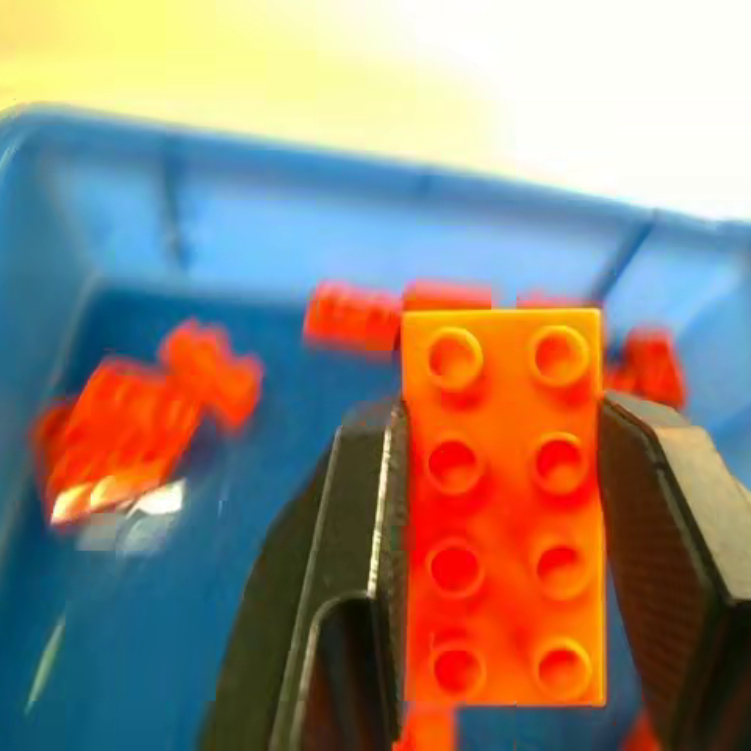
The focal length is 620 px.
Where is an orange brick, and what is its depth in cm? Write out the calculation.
Location: (501, 501)
Edges: (501, 311), (507, 705)
Size in pixels = √((507 − 501)² + (705 − 311)²) = 394 px
True size ≈ 5.9 cm
Depth = focal length × true size ÷ size in pixels = 620 × 5.9 ÷ 394 = 9.3 cm
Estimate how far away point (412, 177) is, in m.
0.172
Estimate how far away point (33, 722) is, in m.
0.141
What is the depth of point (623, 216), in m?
0.191
